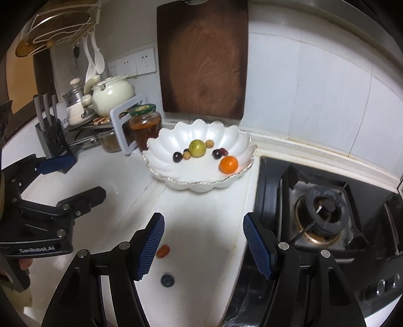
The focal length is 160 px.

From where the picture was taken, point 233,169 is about 360 millimeters away.
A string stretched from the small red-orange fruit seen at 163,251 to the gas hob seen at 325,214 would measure 313 millimeters.
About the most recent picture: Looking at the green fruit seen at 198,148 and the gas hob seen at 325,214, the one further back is the green fruit.
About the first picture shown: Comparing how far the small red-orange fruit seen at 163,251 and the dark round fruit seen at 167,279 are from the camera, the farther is the small red-orange fruit.
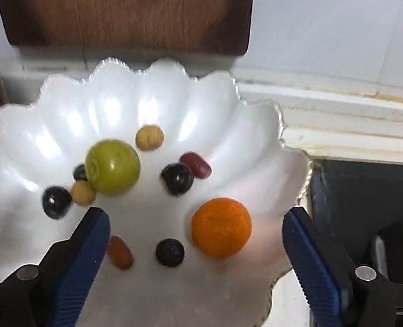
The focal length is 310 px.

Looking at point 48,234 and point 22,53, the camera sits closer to point 48,234.
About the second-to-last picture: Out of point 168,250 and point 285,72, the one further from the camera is point 285,72.
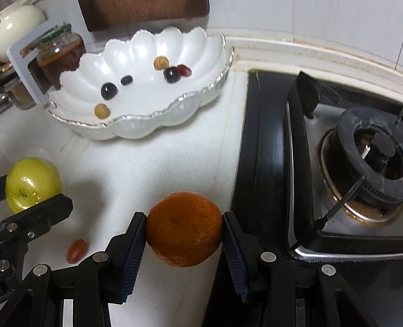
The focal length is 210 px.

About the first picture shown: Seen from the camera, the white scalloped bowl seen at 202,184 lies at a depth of 275 millimeters.
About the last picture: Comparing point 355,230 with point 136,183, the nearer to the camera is point 355,230.
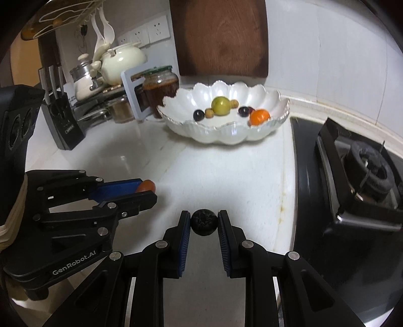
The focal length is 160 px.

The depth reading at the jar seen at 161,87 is 344 millimeters.
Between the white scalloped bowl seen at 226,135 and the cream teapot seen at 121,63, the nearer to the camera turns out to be the white scalloped bowl.
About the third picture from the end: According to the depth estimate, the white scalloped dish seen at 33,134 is 270 millimeters from the camera.
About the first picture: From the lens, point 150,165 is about 336 millimeters away.
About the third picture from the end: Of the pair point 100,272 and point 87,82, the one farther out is point 87,82.
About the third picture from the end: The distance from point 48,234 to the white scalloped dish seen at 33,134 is 100 millimeters.
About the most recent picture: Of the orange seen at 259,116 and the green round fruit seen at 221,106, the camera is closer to the orange.
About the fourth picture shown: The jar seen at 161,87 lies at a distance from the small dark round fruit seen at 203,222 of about 359 millimeters.
